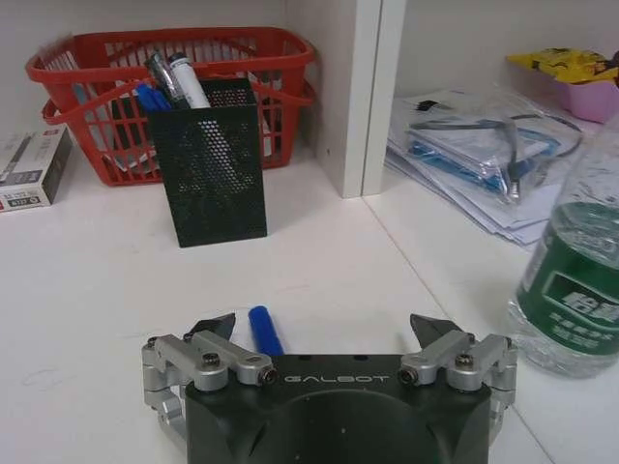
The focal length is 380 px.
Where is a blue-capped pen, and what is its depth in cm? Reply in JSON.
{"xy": [263, 332], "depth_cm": 22.2}
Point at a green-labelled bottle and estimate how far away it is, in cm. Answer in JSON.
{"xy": [571, 291], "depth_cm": 17.8}
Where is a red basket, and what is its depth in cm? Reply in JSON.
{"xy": [92, 72], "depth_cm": 29.4}
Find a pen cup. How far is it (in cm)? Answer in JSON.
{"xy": [208, 162], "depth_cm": 26.6}
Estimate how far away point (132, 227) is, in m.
0.323
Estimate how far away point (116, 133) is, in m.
0.336
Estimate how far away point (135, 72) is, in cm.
29.9
